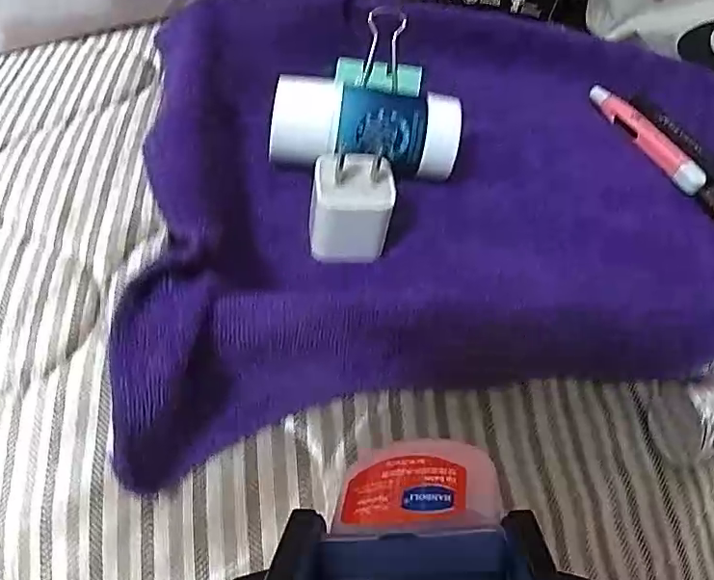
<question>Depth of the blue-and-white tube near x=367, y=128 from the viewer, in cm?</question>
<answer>22.8</answer>
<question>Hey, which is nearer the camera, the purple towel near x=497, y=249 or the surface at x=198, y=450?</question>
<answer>surface at x=198, y=450</answer>
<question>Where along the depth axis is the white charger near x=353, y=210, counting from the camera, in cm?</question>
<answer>20.2</answer>
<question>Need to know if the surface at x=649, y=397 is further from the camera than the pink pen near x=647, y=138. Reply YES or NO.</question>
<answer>NO</answer>
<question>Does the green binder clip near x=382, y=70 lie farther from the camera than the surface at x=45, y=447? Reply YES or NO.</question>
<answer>YES</answer>
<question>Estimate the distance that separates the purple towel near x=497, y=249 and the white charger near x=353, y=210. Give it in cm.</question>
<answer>6.8</answer>
